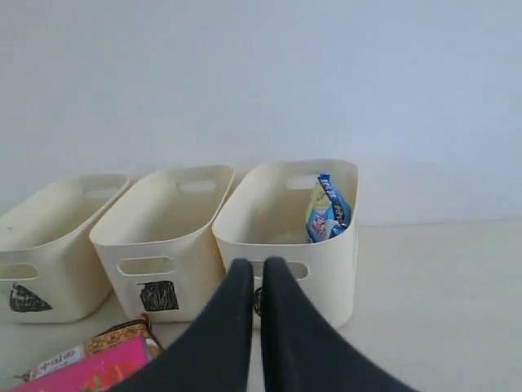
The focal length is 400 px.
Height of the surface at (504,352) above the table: 0 millimeters
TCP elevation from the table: 321 millimeters
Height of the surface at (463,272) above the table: 0 millimeters
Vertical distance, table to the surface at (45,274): 101 millimeters
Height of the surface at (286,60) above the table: 313 millimeters
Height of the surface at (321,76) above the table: 280 millimeters
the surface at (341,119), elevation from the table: 207 millimeters
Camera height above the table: 396 millimeters
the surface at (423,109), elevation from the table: 208 millimeters
